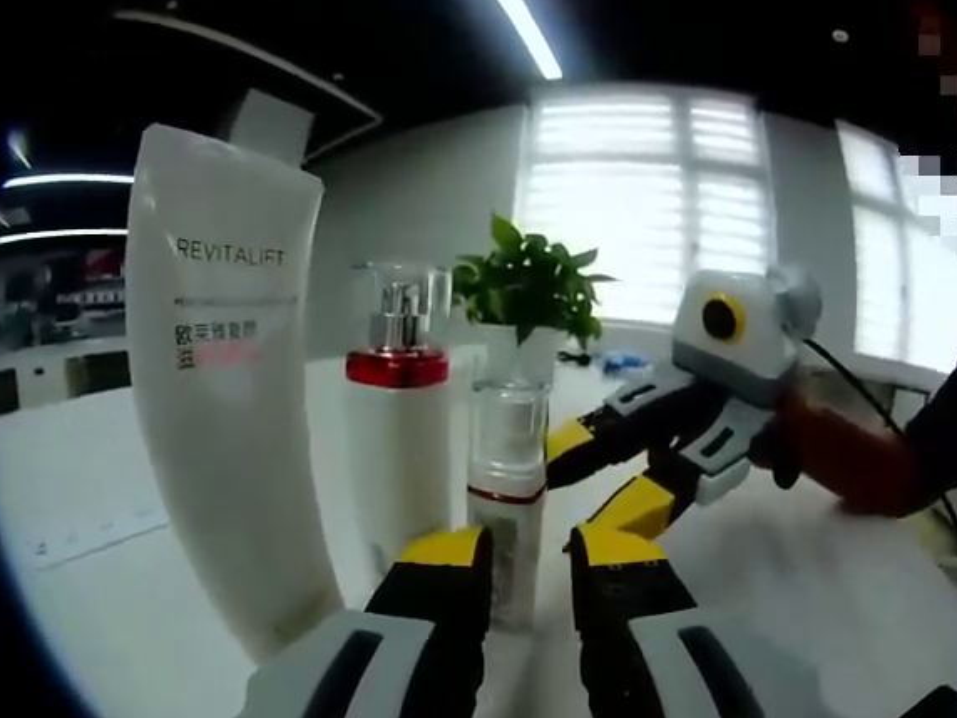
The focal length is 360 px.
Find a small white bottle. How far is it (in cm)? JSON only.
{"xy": [506, 466], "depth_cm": 12.3}
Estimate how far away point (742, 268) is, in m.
1.88
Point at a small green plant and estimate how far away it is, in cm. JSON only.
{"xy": [529, 285], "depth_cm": 72.1}
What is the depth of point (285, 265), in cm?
7.2
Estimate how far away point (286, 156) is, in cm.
187.8
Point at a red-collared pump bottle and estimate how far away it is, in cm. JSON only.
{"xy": [399, 360], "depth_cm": 12.9}
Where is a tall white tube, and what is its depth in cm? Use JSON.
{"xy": [231, 419], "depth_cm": 5.7}
